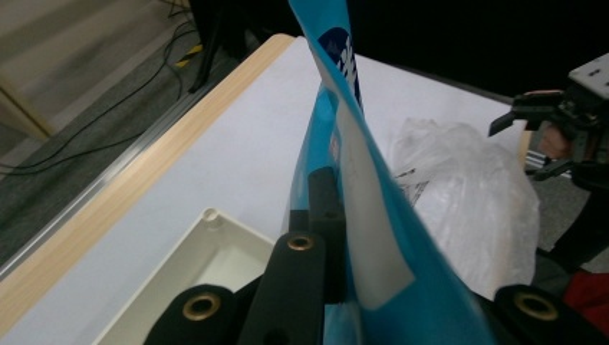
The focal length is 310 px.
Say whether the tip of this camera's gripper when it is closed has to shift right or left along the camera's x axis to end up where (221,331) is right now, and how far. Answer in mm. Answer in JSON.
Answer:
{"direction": "left", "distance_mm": 23}

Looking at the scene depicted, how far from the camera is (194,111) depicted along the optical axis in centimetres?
60.4

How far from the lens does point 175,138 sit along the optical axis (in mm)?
564

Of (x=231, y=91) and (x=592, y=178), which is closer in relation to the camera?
(x=592, y=178)

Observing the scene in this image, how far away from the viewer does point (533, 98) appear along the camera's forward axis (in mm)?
439

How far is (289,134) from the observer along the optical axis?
55.2cm

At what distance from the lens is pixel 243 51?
1.729 meters

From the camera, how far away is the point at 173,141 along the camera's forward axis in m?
0.560

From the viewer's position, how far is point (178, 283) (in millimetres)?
378

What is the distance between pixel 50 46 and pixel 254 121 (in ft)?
4.034

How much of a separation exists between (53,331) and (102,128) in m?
1.293

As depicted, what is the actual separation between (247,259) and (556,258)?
610mm

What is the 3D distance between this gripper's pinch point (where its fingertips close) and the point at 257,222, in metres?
0.358

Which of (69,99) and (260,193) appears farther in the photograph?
(69,99)

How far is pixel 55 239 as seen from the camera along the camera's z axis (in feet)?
1.486

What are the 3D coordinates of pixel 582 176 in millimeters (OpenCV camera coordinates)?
(436, 5, 486)

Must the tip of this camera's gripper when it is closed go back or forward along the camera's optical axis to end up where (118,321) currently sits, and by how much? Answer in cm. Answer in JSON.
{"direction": "forward", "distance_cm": 19.3}

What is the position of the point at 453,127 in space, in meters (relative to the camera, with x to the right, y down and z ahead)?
(0.227, -0.070, 0.476)

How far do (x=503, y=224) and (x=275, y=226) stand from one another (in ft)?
1.053

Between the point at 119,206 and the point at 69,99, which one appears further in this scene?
the point at 69,99

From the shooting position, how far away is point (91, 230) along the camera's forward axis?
0.462 meters

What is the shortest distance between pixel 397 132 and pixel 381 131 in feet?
0.094

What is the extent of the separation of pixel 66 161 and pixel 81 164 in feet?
0.215

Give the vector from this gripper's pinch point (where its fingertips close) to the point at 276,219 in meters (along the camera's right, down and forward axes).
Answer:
(-0.051, 0.061, 0.347)

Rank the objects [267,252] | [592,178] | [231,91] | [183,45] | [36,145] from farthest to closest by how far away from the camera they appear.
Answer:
[183,45], [36,145], [231,91], [592,178], [267,252]

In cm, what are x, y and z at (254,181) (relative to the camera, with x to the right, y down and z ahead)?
(-7.9, 1.4, 49.5)

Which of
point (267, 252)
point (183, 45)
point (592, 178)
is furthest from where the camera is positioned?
point (183, 45)
